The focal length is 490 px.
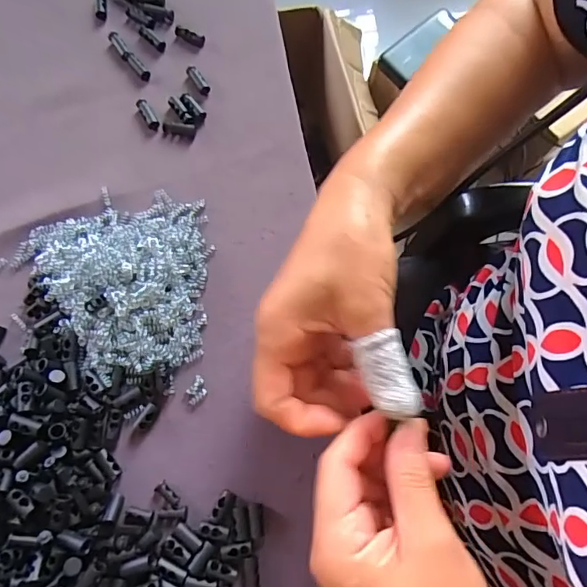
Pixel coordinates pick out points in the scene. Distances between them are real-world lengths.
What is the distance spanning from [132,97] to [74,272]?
155 mm

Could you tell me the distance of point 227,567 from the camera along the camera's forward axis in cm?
27.9

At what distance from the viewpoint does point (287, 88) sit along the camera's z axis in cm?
38.0

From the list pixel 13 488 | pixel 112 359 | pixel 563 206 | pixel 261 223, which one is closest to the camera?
pixel 563 206

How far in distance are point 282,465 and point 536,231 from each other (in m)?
0.197

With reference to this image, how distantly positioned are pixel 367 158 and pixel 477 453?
7.25 inches

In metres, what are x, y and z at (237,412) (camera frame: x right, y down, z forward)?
(-0.035, 0.075, 0.308)

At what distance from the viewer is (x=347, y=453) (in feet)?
0.779

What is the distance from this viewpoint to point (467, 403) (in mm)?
300

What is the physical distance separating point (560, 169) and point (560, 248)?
42 mm

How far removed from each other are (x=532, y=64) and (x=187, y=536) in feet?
1.146

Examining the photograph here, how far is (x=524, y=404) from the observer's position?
259 millimetres

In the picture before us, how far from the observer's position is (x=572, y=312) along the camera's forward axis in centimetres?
22.0

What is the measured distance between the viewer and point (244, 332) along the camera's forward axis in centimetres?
32.4

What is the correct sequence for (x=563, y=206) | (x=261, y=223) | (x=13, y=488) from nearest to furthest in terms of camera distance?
(x=563, y=206) < (x=13, y=488) < (x=261, y=223)

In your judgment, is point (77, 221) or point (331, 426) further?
point (77, 221)

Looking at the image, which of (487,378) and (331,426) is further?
(487,378)

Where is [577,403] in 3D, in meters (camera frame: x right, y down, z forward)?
(0.121, 0.047, 0.209)

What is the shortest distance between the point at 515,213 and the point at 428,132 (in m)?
0.191

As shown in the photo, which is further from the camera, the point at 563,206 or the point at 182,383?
the point at 182,383

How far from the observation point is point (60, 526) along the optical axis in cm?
27.2

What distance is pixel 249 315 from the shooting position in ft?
1.075

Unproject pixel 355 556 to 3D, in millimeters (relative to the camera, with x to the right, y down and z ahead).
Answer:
(27, 114, 212)
